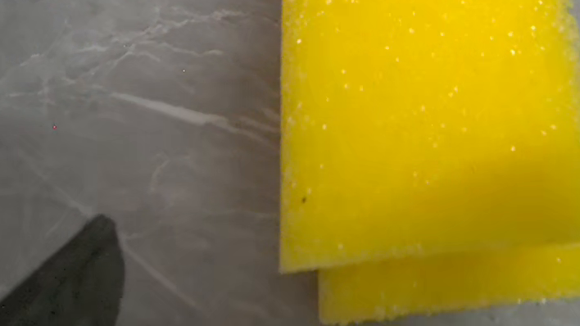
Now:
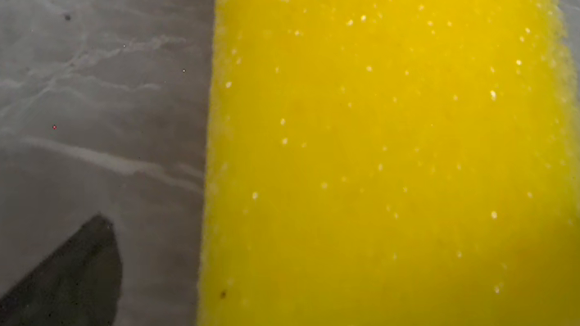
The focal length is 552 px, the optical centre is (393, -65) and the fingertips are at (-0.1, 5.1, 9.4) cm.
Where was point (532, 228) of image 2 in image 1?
[545, 159]
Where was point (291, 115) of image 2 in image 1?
[350, 66]
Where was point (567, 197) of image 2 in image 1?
[573, 134]
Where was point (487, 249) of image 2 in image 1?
[508, 173]
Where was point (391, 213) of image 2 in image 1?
[431, 143]
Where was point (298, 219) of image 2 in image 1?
[358, 146]
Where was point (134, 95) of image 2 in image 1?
[202, 59]
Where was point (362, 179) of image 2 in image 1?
[408, 117]
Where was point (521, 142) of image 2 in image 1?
[535, 90]
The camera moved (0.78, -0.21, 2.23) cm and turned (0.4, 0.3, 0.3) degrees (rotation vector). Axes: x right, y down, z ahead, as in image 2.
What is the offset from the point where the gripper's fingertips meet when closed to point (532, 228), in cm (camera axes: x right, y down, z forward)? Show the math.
Same point in image 1: (545, 159)
Lens distortion: small
With the camera's turn undone = (545, 159) rotated by (-0.4, -0.3, -0.3) degrees = (544, 162)
Shift in y = 162 - 228 = -66 px
Pixels from centre = 162 - (-65) = 227 px
Depth = (focal length × move down - pixels from centre × move ahead) / shift = (552 × (-0.21) - 227 × 2.23) / (-66) = (-115.92 - 506.21) / (-66) = -622.13 / (-66) = 9.4 cm
Right of the camera ≈ 2.4 cm
Down from the camera ≈ 4.7 cm
Offset = (right, down, depth) - fingertips = (2.4, 4.7, 9.4) - (-0.1, 5.1, 9.4) = (2.5, -0.4, 0.0) cm
Would closing now pinch that exact spot? maybe
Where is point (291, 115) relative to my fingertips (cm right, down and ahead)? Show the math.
Same point in image 1: (350, 66)
Lens distortion: small
With the camera's turn undone = (350, 66) rotated by (-0.4, -0.3, -0.3) degrees = (348, 70)
Shift in x = 348 - 291 = 57 px
Pixels from centre = 348 - 393 = -45 px
Depth = (focal length × move right - pixels from centre × move ahead) / shift = (552 × 0.78 - (-45) × 2.23) / 57 = (430.56 - (-100.35)) / 57 = 530.91 / 57 = 9.3 cm
Right of the camera ≈ -1.7 cm
Down from the camera ≈ 2.8 cm
Offset = (right, down, depth) - fingertips = (-1.7, 2.8, 9.3) - (-0.1, 5.1, 9.4) = (-1.6, -2.3, -0.1) cm
Would closing now pinch that exact spot? no
